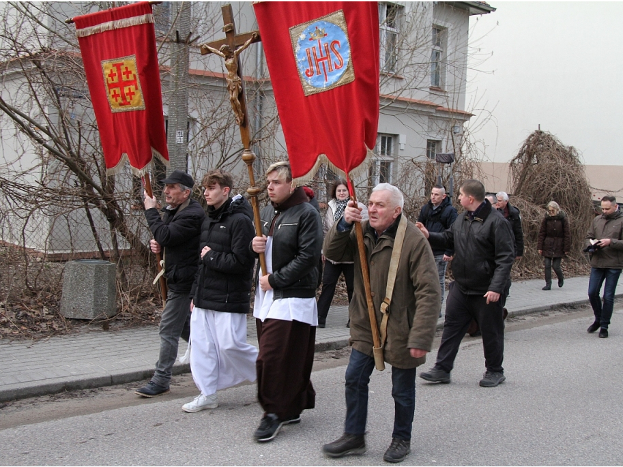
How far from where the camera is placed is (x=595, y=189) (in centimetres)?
1853

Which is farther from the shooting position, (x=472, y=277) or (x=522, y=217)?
(x=522, y=217)

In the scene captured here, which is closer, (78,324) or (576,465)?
(576,465)

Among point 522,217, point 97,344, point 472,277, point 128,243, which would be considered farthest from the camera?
point 522,217

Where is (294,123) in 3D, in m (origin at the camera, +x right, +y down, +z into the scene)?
(-0.12, -0.78, 4.33)

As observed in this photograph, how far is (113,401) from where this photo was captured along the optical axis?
5.33m

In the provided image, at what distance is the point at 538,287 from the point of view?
12.9 meters

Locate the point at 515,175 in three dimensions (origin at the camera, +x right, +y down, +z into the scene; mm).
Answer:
(5777, -1642, 17127)

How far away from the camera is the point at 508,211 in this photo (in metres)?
9.87

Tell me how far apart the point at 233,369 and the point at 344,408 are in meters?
0.99

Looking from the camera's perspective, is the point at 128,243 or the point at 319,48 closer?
the point at 319,48

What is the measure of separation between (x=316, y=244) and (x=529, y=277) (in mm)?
11285

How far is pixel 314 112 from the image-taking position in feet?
13.9

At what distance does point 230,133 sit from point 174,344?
5.05 m

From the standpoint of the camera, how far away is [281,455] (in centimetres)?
408

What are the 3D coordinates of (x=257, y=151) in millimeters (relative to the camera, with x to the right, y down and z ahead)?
(-882, -1352, 9977)

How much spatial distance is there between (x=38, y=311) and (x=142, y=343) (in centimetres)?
158

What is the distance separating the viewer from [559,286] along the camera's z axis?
12.8 meters

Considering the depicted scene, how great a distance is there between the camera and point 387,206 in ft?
12.9

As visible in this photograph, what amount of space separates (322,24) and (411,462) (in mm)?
3000

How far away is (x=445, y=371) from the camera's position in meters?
5.98

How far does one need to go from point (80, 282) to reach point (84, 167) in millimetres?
1581

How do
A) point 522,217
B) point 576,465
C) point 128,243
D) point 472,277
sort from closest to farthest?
1. point 576,465
2. point 472,277
3. point 128,243
4. point 522,217
